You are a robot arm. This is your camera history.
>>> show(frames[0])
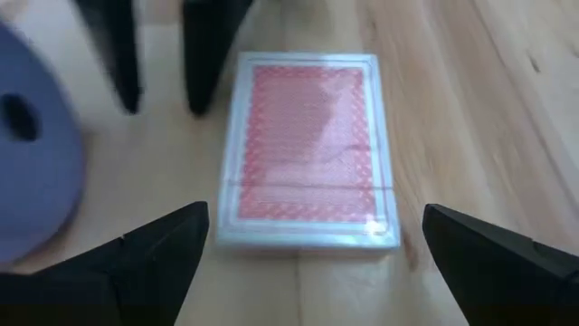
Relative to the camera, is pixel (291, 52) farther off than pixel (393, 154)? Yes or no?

Yes

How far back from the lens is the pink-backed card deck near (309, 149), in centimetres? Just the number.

12.2

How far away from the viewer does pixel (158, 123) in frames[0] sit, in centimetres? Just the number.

14.8

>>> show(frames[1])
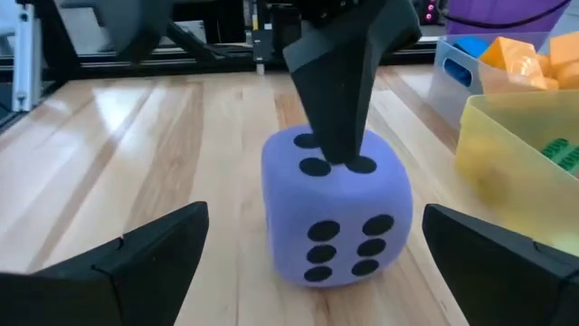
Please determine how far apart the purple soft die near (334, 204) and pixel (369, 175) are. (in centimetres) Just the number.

2.5

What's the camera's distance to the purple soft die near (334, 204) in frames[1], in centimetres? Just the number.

14.2

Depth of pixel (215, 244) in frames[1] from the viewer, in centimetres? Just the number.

21.5

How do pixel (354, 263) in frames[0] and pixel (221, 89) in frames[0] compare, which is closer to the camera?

pixel (354, 263) in frames[0]

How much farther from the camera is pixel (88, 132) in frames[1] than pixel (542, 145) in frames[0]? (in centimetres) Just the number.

20.2

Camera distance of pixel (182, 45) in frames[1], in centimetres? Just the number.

46.5

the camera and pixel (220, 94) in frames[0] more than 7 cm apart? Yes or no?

Yes

